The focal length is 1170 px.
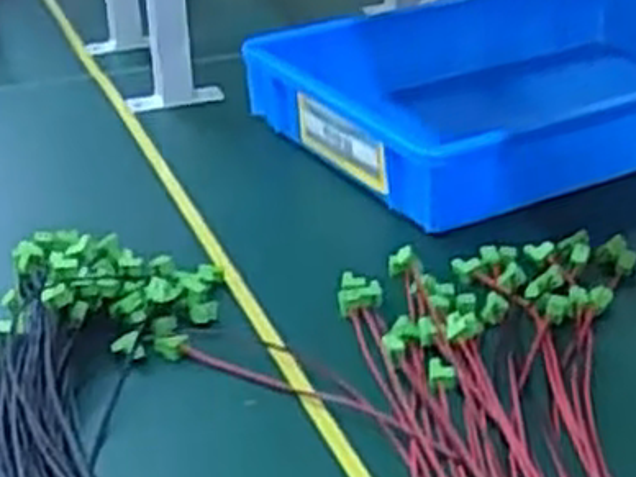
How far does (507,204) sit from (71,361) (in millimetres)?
363

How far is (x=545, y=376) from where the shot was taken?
67.7cm

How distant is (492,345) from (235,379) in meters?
0.160

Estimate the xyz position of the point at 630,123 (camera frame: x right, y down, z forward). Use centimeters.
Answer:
(23.5, -8.6, 87.9)

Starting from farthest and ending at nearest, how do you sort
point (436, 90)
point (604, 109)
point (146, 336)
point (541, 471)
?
point (436, 90) → point (604, 109) → point (146, 336) → point (541, 471)

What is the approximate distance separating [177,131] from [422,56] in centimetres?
23.5

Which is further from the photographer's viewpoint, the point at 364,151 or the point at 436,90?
the point at 436,90

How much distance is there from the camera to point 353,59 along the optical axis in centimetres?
103.8

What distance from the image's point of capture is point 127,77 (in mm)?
1121

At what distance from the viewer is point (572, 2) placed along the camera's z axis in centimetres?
111.9

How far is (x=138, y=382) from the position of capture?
2.262 ft

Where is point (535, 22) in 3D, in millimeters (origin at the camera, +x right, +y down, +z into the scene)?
(208, -207, 1117)

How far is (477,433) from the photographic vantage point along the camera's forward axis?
630mm

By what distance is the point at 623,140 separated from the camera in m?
0.889

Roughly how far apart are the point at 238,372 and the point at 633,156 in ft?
1.278

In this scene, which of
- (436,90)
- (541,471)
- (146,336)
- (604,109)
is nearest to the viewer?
(541,471)

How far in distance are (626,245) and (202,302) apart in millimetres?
294

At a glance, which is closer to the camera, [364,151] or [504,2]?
[364,151]

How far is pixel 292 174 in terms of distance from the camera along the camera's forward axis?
962mm

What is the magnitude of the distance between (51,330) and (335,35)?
432 millimetres

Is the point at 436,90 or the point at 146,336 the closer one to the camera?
the point at 146,336

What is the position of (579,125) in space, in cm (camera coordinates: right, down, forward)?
(19.3, -8.4, 86.1)

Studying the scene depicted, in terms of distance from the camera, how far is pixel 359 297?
0.754 metres
